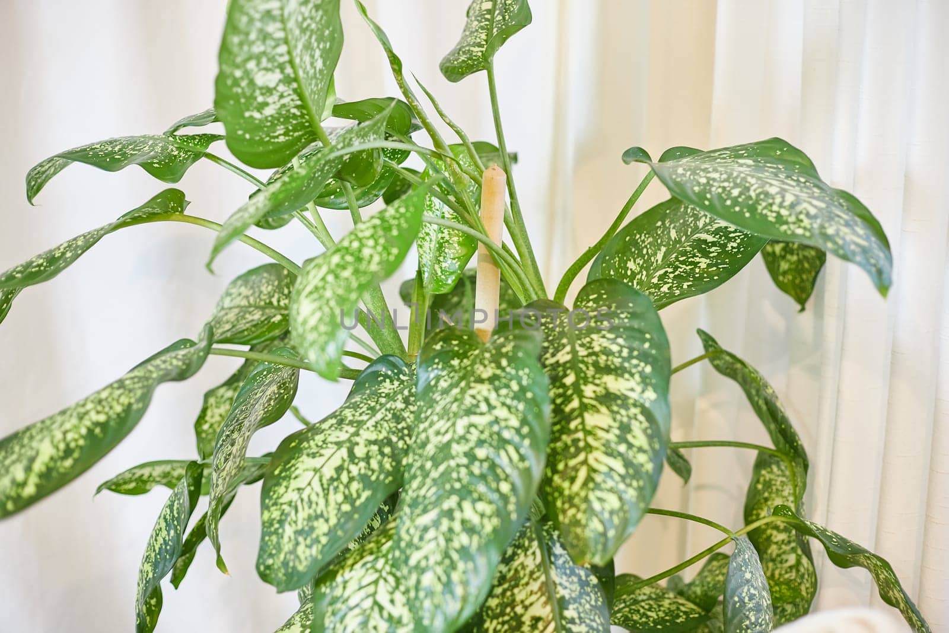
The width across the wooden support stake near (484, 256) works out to 21 millimeters.
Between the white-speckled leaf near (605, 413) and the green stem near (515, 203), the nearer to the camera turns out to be the white-speckled leaf.
